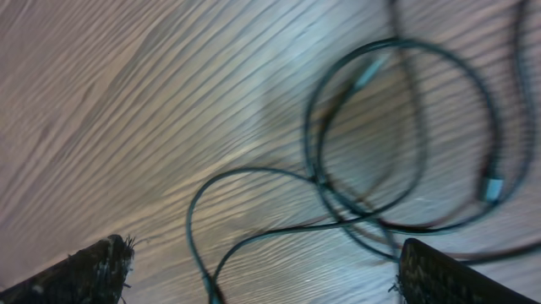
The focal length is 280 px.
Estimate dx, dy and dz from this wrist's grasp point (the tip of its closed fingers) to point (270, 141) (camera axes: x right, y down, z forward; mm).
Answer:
(2, -42, 130)

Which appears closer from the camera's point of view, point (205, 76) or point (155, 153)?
point (205, 76)

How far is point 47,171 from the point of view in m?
0.29

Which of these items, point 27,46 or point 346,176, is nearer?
point 346,176

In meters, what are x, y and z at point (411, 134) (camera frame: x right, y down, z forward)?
(0.105, -0.012, 0.200)

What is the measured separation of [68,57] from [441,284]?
307mm

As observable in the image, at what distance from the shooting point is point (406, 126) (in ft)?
0.65

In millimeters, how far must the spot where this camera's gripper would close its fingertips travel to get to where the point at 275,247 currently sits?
171

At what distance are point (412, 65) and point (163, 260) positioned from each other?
0.29 m

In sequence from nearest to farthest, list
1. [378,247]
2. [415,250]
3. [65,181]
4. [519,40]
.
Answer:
[415,250] → [519,40] → [378,247] → [65,181]

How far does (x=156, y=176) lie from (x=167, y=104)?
0.07 m

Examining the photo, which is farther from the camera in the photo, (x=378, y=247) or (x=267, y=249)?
(x=267, y=249)

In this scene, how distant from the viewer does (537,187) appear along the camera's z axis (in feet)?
0.63

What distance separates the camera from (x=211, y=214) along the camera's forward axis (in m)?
0.26

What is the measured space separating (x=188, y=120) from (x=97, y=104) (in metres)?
0.09

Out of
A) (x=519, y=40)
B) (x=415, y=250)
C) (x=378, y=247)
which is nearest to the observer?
(x=415, y=250)

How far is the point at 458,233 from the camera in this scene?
21.4 cm

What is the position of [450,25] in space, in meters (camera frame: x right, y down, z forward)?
(0.118, -0.080, 0.174)

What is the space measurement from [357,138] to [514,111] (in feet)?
0.33

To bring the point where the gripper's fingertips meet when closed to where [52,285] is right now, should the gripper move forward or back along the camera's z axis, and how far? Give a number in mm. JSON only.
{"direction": "back", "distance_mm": 34}

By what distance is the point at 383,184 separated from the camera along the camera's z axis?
215mm

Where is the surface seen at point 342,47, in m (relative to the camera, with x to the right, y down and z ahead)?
(0.052, -0.072, 0.192)

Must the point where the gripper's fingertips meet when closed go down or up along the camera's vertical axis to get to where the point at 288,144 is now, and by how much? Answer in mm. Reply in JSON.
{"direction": "up", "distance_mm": 39}

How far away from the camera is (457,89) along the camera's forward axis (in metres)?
0.18

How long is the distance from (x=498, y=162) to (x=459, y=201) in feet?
0.12

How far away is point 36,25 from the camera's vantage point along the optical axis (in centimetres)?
24.1

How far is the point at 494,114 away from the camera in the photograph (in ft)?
0.60
